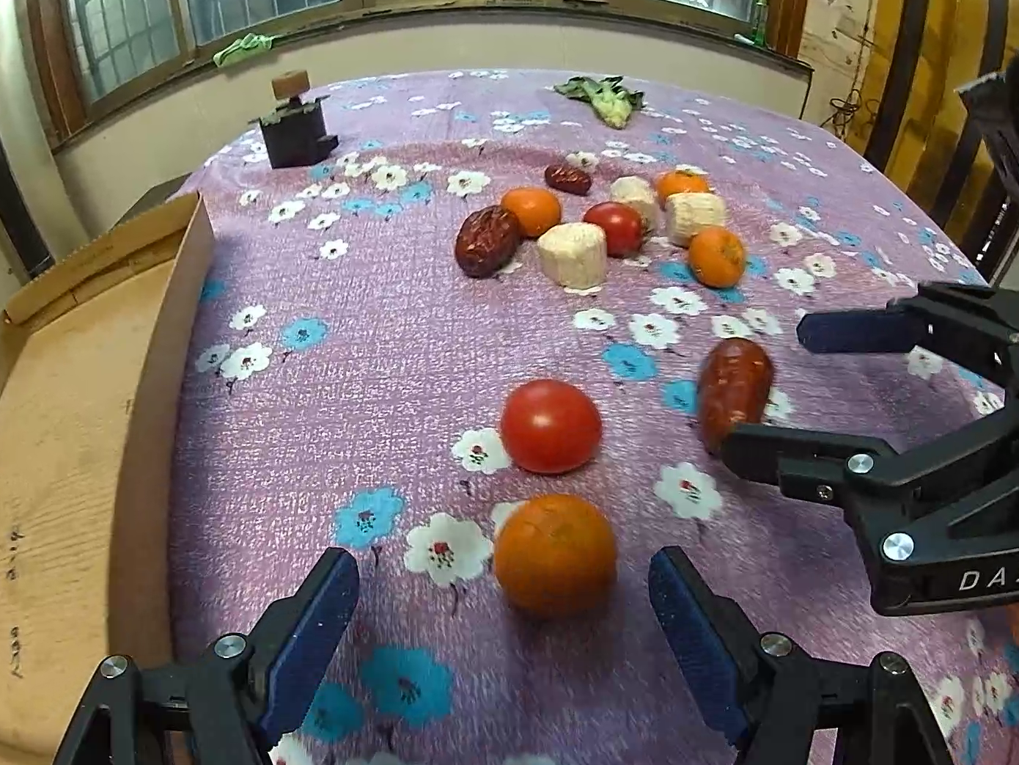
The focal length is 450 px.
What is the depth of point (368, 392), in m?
0.17
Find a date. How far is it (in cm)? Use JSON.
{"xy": [734, 392], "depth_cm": 14.1}
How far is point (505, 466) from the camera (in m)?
0.15
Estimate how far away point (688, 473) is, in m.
0.15
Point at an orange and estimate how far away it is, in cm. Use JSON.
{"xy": [555, 553], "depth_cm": 10.9}
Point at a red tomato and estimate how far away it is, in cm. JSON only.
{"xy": [551, 426], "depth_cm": 13.4}
